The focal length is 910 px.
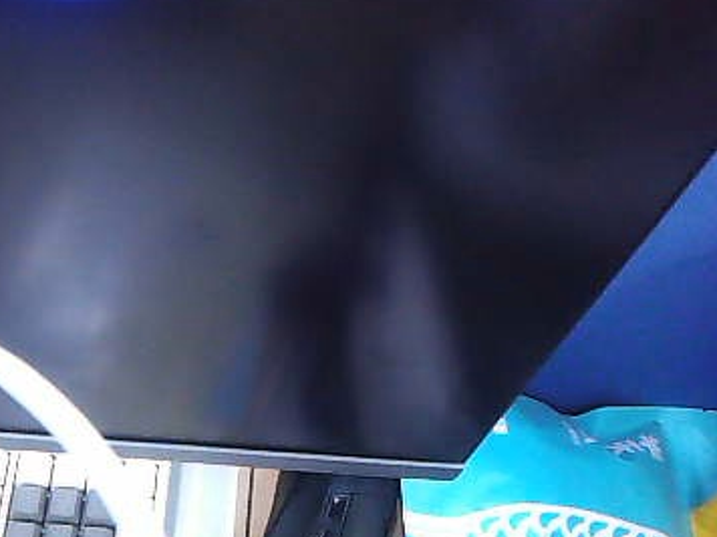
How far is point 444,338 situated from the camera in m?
0.312

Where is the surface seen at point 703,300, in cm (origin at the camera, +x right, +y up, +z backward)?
(18.8, -1.8, -52.1)

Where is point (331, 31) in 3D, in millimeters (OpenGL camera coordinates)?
(-6, 53, -208)

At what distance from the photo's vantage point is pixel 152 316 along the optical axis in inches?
11.64

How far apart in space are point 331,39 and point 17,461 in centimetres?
36.6

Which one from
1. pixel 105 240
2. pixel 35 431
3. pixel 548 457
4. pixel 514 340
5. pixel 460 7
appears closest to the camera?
pixel 460 7

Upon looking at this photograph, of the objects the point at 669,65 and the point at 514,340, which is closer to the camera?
the point at 669,65

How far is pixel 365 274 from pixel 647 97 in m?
0.094

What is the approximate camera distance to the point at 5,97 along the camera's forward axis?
0.711 ft

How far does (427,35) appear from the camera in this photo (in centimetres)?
21.1

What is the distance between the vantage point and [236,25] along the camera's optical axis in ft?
0.672

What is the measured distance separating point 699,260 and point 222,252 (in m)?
0.310

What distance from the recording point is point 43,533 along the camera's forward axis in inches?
18.47

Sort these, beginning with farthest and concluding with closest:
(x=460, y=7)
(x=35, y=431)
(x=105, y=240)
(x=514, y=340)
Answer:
(x=35, y=431)
(x=514, y=340)
(x=105, y=240)
(x=460, y=7)

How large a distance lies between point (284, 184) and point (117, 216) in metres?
0.049

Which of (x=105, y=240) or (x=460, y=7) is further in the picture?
(x=105, y=240)

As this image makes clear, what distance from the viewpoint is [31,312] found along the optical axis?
0.951ft

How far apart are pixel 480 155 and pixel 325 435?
16.4 centimetres

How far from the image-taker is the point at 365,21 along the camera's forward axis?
207 mm

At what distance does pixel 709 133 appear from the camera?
0.790 ft

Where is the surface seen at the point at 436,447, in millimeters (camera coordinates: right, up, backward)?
(32, -74, -378)

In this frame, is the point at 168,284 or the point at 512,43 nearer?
the point at 512,43
